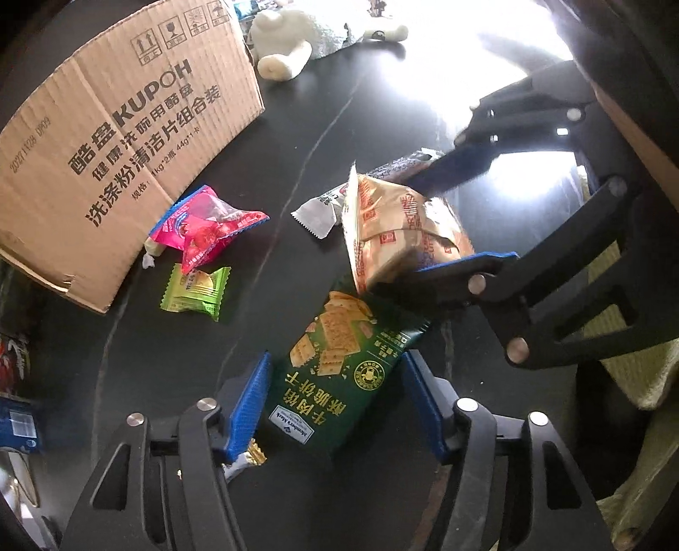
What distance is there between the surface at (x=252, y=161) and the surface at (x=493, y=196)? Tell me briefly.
About 18.9 cm, straight-line.
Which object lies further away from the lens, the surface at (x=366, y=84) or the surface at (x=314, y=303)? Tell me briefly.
Probably the surface at (x=366, y=84).
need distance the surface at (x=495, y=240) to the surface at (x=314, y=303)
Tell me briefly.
roughly 12.3 cm
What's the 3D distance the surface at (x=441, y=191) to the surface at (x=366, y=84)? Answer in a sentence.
My estimate is 20.3 cm.
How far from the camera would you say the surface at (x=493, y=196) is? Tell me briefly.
Somewhere near 16.0 cm.
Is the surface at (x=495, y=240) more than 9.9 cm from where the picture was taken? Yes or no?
Yes
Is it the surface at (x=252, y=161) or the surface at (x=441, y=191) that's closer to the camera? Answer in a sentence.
It's the surface at (x=441, y=191).
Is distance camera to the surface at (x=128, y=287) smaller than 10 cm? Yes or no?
No
